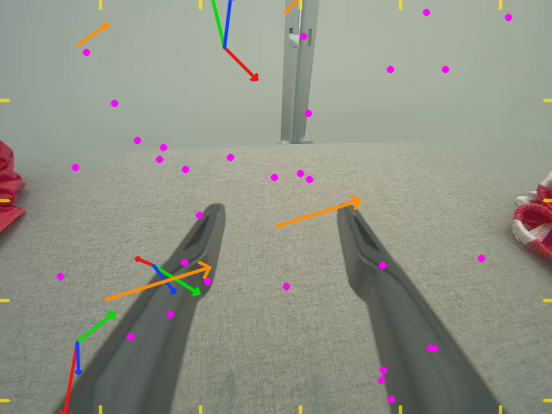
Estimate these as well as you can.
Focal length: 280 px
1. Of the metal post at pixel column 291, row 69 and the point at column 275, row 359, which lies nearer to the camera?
the point at column 275, row 359
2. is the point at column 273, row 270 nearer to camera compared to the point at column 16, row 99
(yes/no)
yes
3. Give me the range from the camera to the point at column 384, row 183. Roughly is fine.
13 inches
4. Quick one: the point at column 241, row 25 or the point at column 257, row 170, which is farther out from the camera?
the point at column 241, row 25
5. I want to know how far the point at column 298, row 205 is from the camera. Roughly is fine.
11 inches
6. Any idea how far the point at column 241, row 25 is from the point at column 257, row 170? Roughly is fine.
17 inches
